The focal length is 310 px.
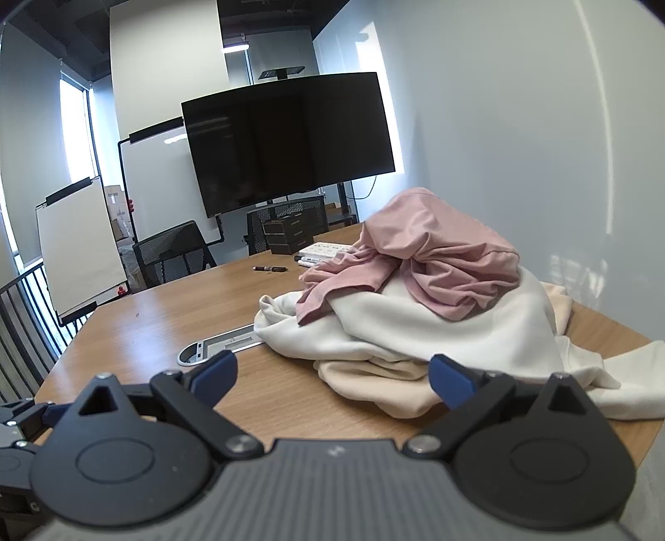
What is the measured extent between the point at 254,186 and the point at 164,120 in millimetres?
732

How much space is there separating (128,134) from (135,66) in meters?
0.47

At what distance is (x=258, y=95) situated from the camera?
4.620 feet

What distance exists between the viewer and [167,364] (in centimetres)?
49.7

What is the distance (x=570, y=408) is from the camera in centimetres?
6.5

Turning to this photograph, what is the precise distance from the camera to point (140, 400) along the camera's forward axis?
7.8 centimetres

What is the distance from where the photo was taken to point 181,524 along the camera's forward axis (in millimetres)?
34

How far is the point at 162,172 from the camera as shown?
4.874 feet

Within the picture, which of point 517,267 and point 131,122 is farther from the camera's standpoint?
point 131,122

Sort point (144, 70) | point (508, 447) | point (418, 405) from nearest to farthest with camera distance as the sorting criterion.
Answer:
point (508, 447), point (418, 405), point (144, 70)

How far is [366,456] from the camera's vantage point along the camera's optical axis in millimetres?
53

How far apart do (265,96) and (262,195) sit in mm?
558

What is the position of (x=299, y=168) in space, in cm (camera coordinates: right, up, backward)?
(-18.2, 64.8, -161.7)

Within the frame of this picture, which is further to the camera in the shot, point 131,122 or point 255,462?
point 131,122

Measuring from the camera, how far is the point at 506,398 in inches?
2.94

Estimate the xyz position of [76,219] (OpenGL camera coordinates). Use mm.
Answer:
(-1480, 389, -1316)

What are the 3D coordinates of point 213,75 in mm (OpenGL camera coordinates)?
(-720, 1268, -1454)

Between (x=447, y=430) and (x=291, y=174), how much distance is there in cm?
170.1

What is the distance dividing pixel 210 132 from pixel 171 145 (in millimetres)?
296

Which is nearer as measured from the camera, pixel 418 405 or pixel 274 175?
pixel 418 405

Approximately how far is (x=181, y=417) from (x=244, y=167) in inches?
65.19

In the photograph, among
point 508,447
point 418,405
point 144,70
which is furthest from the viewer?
point 144,70

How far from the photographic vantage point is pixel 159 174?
148.3 cm
